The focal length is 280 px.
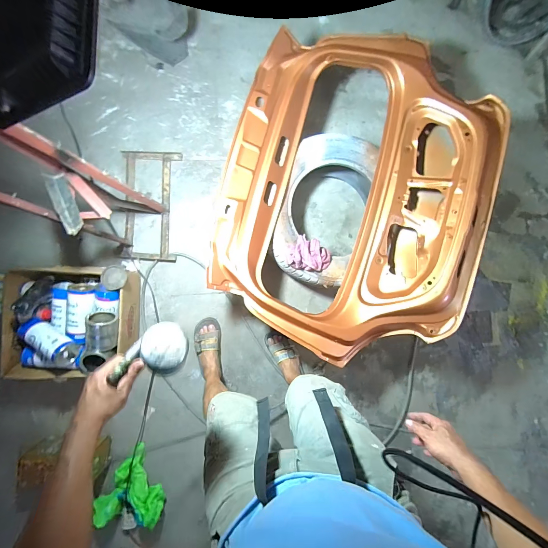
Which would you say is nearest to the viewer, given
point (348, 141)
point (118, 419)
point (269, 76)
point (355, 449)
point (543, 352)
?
point (355, 449)

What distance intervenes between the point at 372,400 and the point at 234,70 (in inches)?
64.49

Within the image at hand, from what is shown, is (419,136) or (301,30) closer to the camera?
(419,136)

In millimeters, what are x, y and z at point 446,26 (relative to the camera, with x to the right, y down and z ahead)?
(905, -1299, 1486)

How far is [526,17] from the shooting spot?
135.3 cm

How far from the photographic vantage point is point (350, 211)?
1.32 m

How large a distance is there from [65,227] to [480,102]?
4.717 feet

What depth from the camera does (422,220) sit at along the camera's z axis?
1018 mm

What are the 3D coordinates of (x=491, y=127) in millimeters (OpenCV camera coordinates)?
(761, -514, 991)

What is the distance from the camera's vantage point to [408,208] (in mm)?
1063

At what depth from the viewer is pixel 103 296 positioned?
101.0 cm

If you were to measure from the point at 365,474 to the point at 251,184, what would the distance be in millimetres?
882

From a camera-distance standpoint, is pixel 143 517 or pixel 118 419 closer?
pixel 143 517

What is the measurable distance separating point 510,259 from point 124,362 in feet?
5.47

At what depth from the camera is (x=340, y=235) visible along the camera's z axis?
1317 mm

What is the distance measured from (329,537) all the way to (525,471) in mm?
1718

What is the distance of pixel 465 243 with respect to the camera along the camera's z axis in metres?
0.96

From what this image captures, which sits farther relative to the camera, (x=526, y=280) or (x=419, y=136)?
(x=526, y=280)

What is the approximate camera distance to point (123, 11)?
4.047 feet

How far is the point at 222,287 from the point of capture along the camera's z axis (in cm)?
99.1

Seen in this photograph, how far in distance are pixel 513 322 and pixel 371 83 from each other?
1336 millimetres

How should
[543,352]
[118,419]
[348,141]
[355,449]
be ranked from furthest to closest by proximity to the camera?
1. [543,352]
2. [118,419]
3. [348,141]
4. [355,449]

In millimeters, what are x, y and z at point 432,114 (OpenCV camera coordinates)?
(569, -574, 1018)
